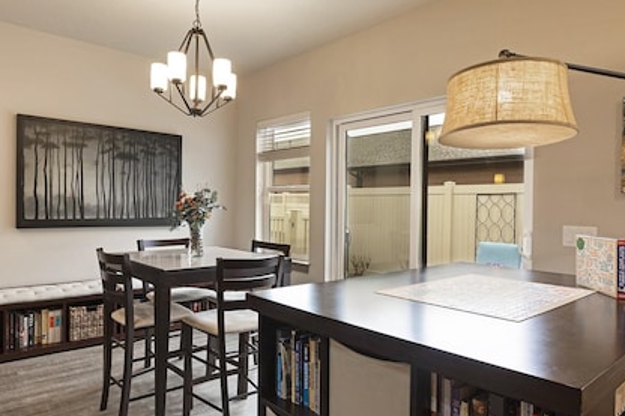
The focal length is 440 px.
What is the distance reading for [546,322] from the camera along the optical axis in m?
1.14

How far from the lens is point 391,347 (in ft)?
3.28

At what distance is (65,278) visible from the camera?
4.03 meters

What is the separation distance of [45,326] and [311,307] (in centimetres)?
325

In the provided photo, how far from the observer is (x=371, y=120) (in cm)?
383

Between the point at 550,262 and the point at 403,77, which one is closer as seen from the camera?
the point at 550,262

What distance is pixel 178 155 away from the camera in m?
4.66

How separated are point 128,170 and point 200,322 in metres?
2.33

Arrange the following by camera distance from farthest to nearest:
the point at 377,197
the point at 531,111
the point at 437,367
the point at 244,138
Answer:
the point at 244,138, the point at 377,197, the point at 531,111, the point at 437,367

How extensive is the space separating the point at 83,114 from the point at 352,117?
2478 mm

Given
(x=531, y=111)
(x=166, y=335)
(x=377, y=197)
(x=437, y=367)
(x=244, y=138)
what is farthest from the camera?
(x=244, y=138)

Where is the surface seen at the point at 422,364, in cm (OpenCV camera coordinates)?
(23, 33, 94)

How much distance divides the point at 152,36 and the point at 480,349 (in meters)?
3.96

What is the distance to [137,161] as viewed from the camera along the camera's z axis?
436cm

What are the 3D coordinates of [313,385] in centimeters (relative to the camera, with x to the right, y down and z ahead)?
(0, 53, 132)

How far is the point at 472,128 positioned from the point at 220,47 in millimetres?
3342

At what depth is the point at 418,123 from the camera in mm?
3470

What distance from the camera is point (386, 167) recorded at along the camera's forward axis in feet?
12.5

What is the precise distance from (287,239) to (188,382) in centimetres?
235

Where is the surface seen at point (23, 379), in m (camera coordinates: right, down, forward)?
(-2.05, 1.21, 3.05)

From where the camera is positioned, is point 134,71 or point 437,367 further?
point 134,71

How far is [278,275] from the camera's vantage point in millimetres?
2631
